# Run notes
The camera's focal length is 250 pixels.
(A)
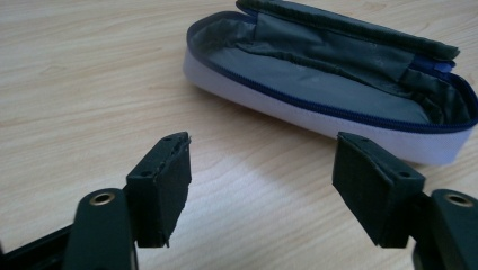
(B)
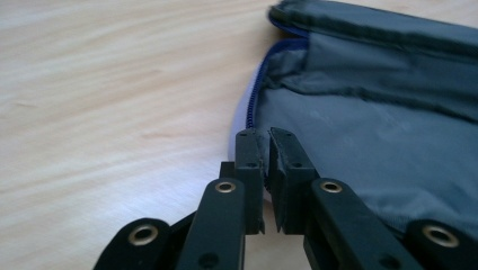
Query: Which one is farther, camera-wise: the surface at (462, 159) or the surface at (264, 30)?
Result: The surface at (264, 30).
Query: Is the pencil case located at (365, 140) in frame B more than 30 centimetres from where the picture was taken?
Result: Nope.
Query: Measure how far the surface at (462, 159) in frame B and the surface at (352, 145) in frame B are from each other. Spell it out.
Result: Seven centimetres.
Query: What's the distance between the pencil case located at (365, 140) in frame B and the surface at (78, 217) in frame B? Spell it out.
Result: Nineteen centimetres.
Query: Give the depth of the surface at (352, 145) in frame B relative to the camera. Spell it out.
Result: Seventeen centimetres.
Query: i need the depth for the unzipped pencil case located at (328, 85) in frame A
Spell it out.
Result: Twenty-four centimetres.
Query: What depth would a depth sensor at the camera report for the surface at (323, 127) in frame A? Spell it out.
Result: Seventeen centimetres.
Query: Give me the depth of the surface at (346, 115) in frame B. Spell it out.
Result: Eighteen centimetres.
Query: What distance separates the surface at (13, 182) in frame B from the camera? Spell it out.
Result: Fifteen centimetres.
